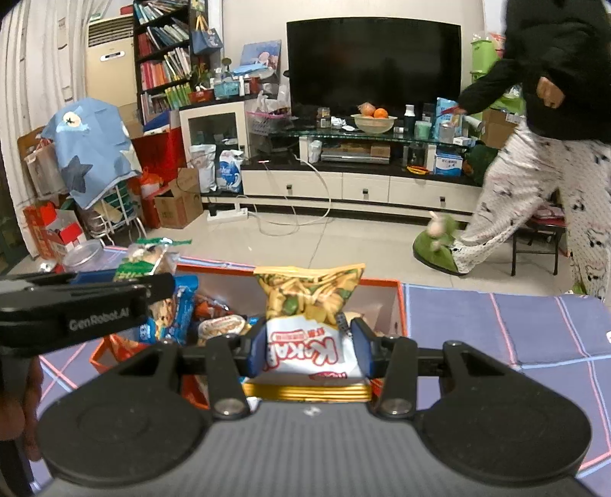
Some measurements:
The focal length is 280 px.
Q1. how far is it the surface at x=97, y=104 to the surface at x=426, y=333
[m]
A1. 1.76 metres

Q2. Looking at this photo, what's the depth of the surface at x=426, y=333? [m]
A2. 0.35 metres

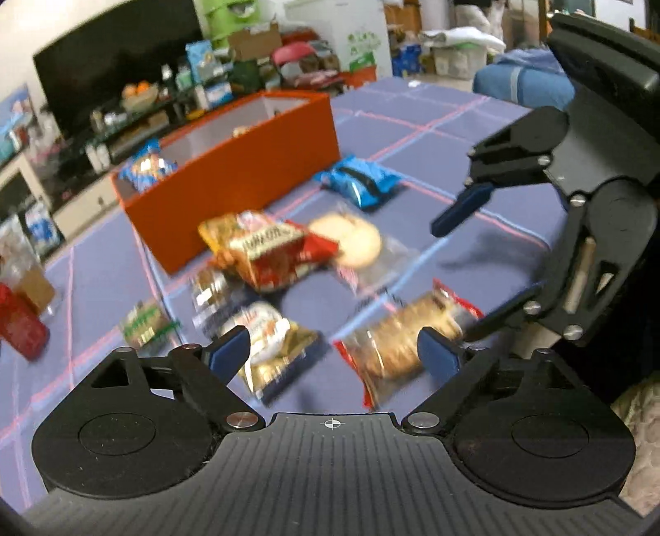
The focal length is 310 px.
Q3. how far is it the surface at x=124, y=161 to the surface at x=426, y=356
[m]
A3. 1.63 metres

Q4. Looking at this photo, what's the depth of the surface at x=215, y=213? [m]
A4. 0.32 metres

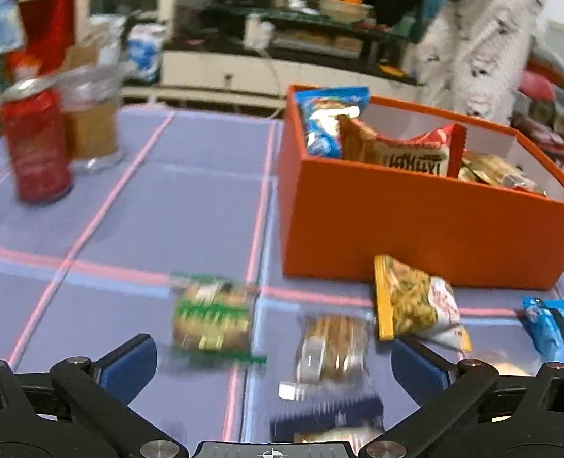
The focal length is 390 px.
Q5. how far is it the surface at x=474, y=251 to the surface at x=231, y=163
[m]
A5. 0.27 metres

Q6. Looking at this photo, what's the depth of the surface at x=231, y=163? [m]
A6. 0.42 metres

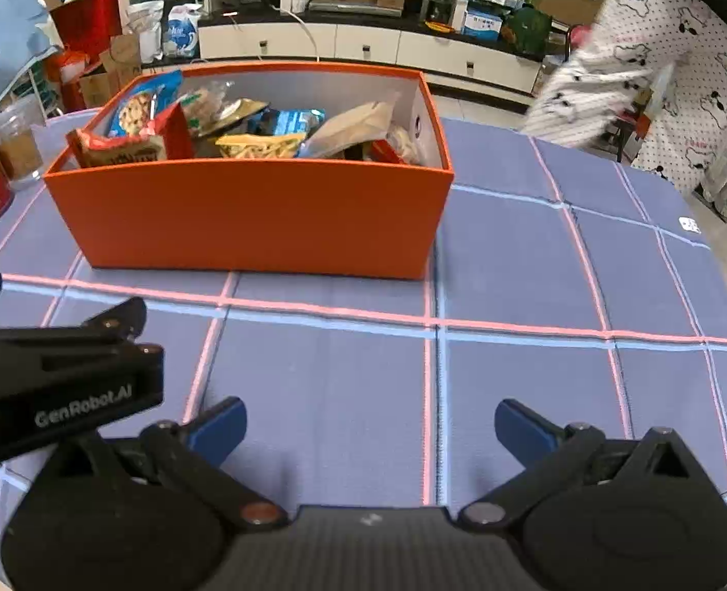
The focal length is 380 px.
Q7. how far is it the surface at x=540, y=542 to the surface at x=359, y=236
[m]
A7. 0.22 metres

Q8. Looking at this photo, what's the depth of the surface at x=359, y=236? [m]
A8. 0.25 metres

